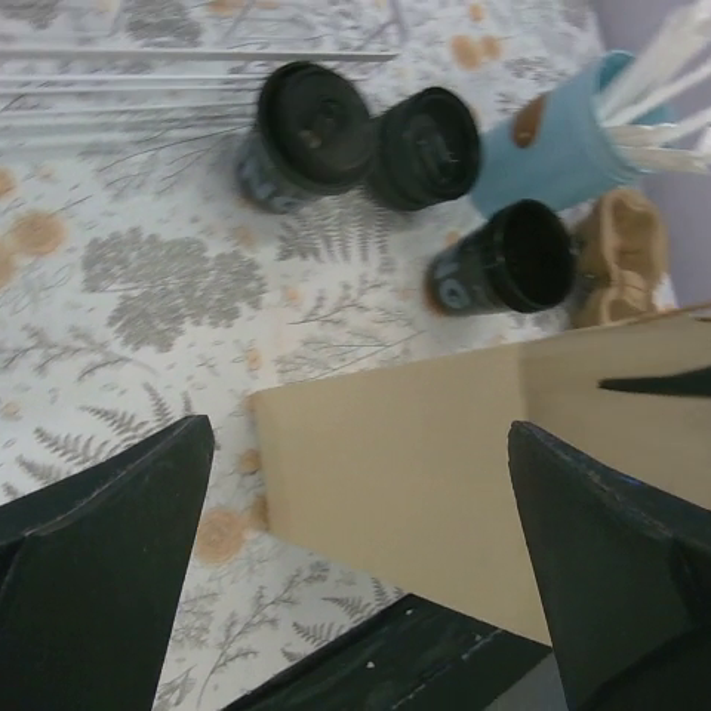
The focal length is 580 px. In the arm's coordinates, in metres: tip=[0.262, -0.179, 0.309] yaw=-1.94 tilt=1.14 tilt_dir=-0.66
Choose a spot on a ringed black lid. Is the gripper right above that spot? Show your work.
Ringed black lid: at (320, 119)
Going straight down, the gripper lands at: (136, 449)
Gap right in the picture ~ 0.077 m
Gap up in the picture ~ 0.211 m
Picture right, in the arm's axes = (cos(yaw), sin(yaw)) = (cos(-1.94), sin(-1.94)) = (-0.361, -0.933)
Picture up, in the arm's axes = (-sin(yaw), cos(yaw)) = (0.933, -0.361)
Move = gap right * picture right + gap up * picture up = 0.077 * (-0.361, -0.933) + 0.211 * (0.933, -0.361) = (0.169, -0.148) m
New position = tip + move = (0.262, -0.179) + (0.169, -0.148) = (0.431, -0.327) m
Length of the move = sqrt(0.169**2 + (-0.148)**2) = 0.225 m
Lined up (within 0.02 m)? 0.225 >= 0.02, so no
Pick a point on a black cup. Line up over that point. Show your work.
Black cup: at (504, 274)
Going straight down, the gripper lands at: (136, 449)
Gap right in the picture ~ 0.231 m
Gap up in the picture ~ 0.132 m
Picture right, in the arm's axes = (cos(yaw), sin(yaw)) = (cos(-1.94), sin(-1.94)) = (-0.361, -0.933)
Picture up, in the arm's axes = (-sin(yaw), cos(yaw)) = (0.933, -0.361)
Move = gap right * picture right + gap up * picture up = 0.231 * (-0.361, -0.933) + 0.132 * (0.933, -0.361) = (0.040, -0.263) m
New position = tip + move = (0.262, -0.179) + (0.040, -0.263) = (0.302, -0.442) m
Length of the move = sqrt(0.040**2 + (-0.263)**2) = 0.266 m
Already lined up (within 0.02 m)? 0.266 >= 0.02, so no
